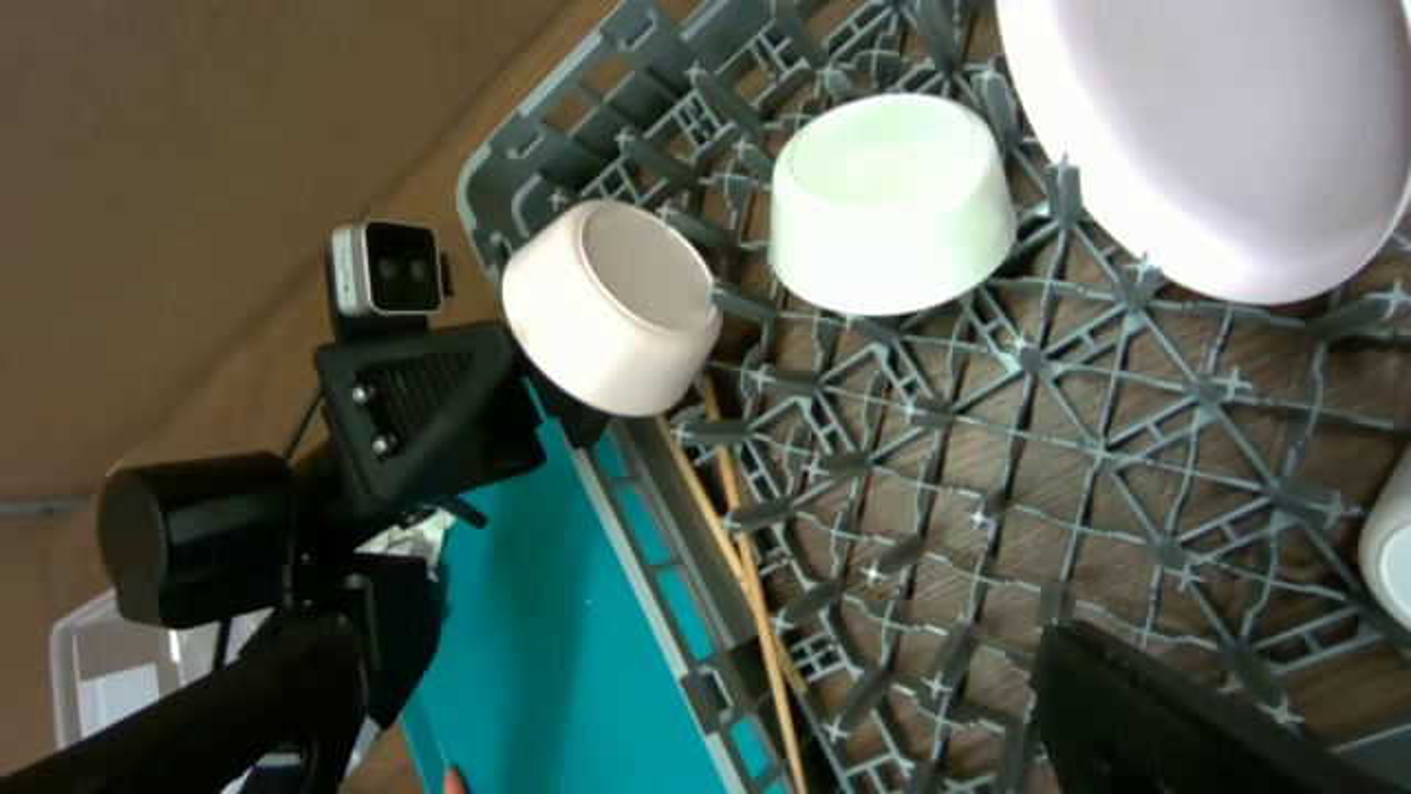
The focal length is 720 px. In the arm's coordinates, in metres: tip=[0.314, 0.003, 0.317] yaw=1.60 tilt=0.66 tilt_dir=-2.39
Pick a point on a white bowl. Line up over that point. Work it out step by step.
White bowl: pixel (889, 201)
Going straight down, the gripper lands at: (977, 486)
Error right in the image ≈ -0.023 m
Error up in the image ≈ 0.129 m
Image right, in the arm's axes = (cos(yaw), sin(yaw)) = (cos(1.60), sin(1.60)) = (-0.029, 1.000)
Image up, in the arm's axes = (-sin(yaw), cos(yaw)) = (-1.000, -0.029)
Move = error right · image right + error up · image up = -0.023 · (-0.029, 1.000) + 0.129 · (-1.000, -0.029) = (-0.128, -0.027) m
Goal = tip + move = (0.314, 0.003) + (-0.128, -0.027) = (0.186, -0.024) m
Length of the move = √((-0.128)² + (-0.027)²) = 0.131 m
Lined up before moving (within 0.02 m)? 0.131 ≥ 0.02, so no
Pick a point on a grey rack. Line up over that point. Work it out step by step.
Grey rack: pixel (905, 417)
Going straight down, the gripper lands at: (977, 486)
Error right in the image ≈ -0.037 m
Error up in the image ≈ 0.037 m
Image right, in the arm's axes = (cos(yaw), sin(yaw)) = (cos(1.60), sin(1.60)) = (-0.029, 1.000)
Image up, in the arm's axes = (-sin(yaw), cos(yaw)) = (-1.000, -0.029)
Move = error right · image right + error up · image up = -0.037 · (-0.029, 1.000) + 0.037 · (-1.000, -0.029) = (-0.036, -0.038) m
Goal = tip + move = (0.314, 0.003) + (-0.036, -0.038) = (0.278, -0.035) m
Length of the move = √((-0.036)² + (-0.038)²) = 0.052 m
Lined up before moving (within 0.02 m)? 0.052 ≥ 0.02, so no
